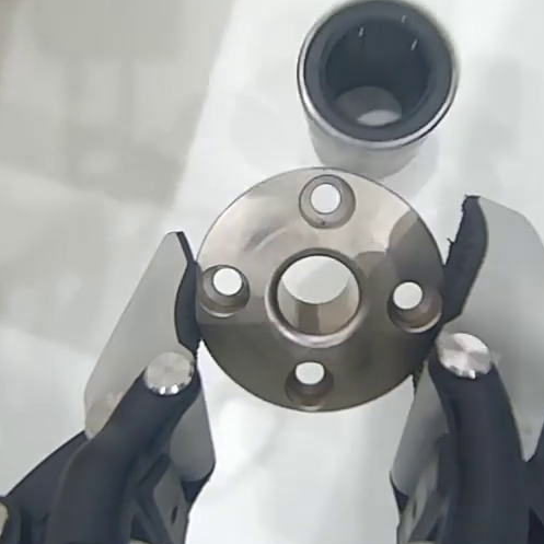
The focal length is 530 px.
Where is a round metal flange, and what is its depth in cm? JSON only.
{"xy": [326, 350], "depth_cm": 10.9}
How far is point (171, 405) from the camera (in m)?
0.085
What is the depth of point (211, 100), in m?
0.240
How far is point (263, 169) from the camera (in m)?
0.236
